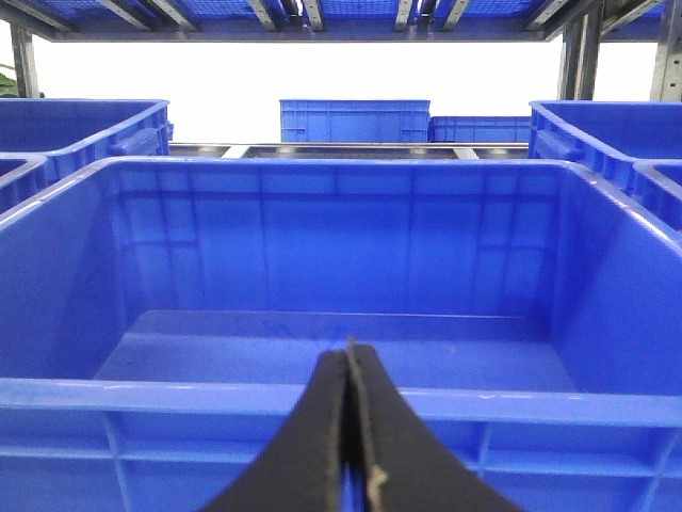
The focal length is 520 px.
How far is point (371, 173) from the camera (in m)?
0.473
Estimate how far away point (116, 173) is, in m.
0.477
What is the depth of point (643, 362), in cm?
33.8
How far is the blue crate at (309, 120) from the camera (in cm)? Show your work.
Actual span ≈ 42.1 cm
Opposite edges: (281, 121), (427, 121)
Span in pixels = 427 - 281 = 146 px
Depth = focal length * actual span / span in pixels = 520 * 42.1 / 146 = 149.9 cm
